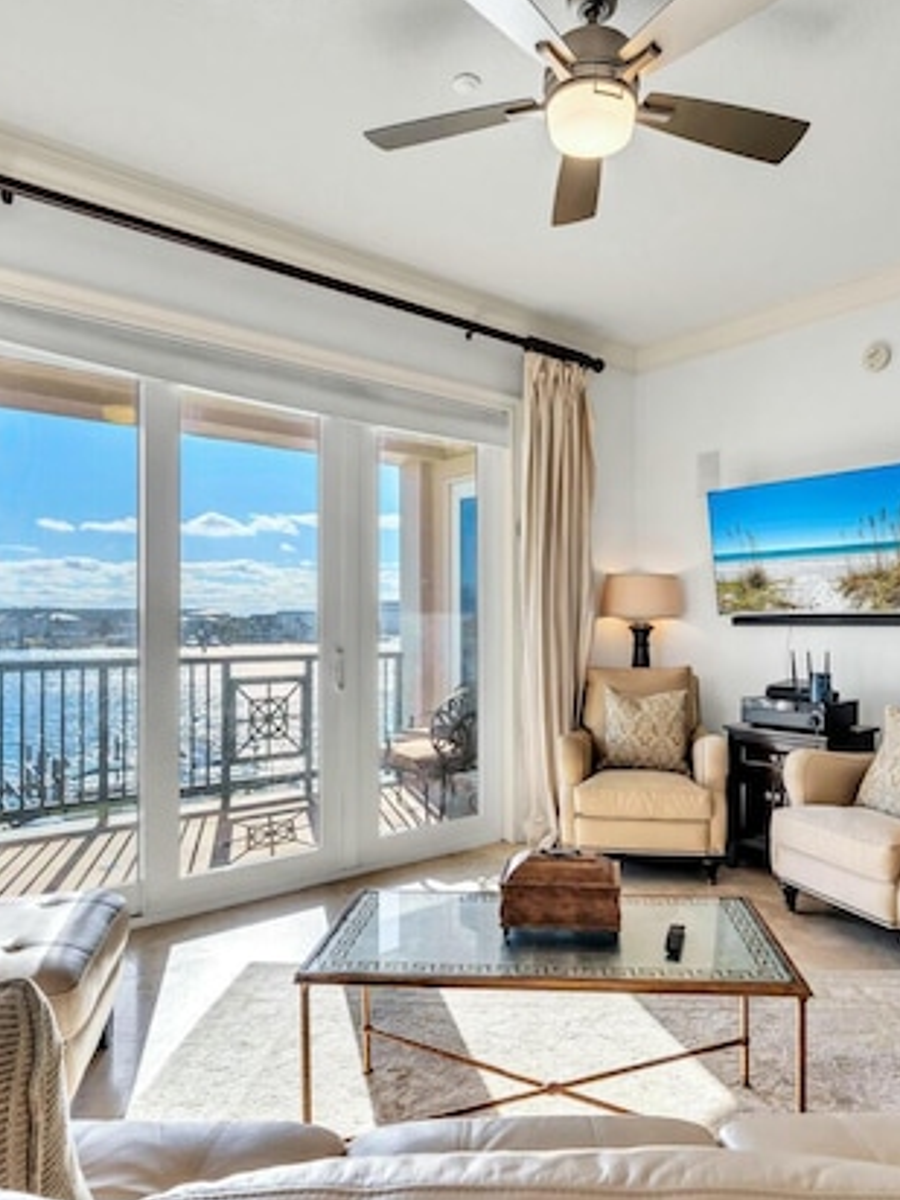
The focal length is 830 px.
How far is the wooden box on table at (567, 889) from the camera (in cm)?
197.4
